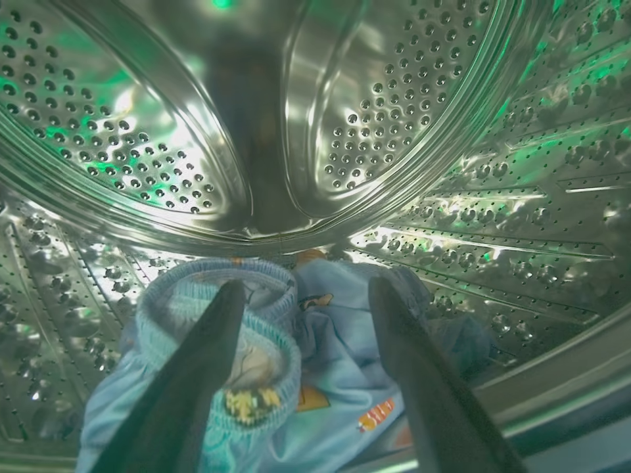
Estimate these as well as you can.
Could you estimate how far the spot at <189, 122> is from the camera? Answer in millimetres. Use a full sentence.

The depth of the spot at <189, 122> is 299 millimetres.

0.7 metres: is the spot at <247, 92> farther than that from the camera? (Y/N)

N.

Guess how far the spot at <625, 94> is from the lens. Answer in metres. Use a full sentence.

Looking through the camera, the spot at <625, 94> is about 0.195 metres away.

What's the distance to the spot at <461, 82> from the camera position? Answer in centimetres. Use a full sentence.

From where the picture was taken, the spot at <461, 82> is about 29.6 centimetres away.

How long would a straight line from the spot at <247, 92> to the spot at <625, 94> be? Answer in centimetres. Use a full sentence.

A straight line from the spot at <247, 92> to the spot at <625, 94> would be 26.9 centimetres long.

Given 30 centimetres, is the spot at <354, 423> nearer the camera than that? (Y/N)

Y.

